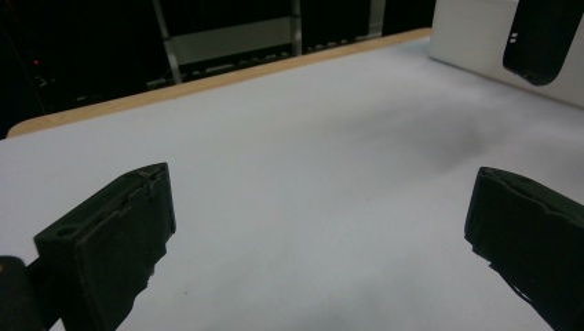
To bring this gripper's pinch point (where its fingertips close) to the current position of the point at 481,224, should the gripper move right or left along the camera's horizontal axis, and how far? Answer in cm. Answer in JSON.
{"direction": "right", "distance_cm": 4.5}

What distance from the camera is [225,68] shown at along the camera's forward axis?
2100 millimetres

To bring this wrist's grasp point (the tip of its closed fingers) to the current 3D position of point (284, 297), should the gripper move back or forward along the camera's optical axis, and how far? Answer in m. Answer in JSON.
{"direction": "forward", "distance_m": 0.057}

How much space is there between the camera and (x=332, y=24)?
7.866 ft

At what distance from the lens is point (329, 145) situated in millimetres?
289

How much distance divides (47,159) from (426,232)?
1.127 feet

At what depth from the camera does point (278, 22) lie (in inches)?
69.51

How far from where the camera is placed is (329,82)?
409 millimetres

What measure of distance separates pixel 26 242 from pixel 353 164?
0.25m

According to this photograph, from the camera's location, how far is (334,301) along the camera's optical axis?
16.7 cm

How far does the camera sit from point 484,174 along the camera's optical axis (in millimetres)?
83

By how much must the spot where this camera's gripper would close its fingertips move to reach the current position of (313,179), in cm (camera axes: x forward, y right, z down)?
(13.6, 0.8, 0.4)

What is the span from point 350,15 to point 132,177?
2708 mm

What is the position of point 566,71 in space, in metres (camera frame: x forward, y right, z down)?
(0.321, 0.297, -0.102)

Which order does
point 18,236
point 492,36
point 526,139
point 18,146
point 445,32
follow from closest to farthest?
point 18,236, point 526,139, point 18,146, point 492,36, point 445,32

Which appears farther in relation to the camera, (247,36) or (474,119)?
(247,36)

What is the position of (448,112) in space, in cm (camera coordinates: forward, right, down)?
(33.1, 17.4, -6.0)

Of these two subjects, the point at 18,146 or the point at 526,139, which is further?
the point at 18,146

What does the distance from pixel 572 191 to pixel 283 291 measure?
0.765ft

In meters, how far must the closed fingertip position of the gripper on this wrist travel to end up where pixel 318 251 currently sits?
0.09

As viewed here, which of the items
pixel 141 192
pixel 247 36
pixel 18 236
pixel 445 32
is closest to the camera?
pixel 141 192

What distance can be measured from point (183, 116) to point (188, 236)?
185mm

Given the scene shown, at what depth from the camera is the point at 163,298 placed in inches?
6.77

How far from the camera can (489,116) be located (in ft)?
1.05

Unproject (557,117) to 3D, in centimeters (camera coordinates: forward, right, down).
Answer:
(31.3, 28.0, -5.1)

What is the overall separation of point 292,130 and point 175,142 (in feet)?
0.39

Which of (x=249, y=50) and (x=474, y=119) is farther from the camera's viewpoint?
(x=249, y=50)
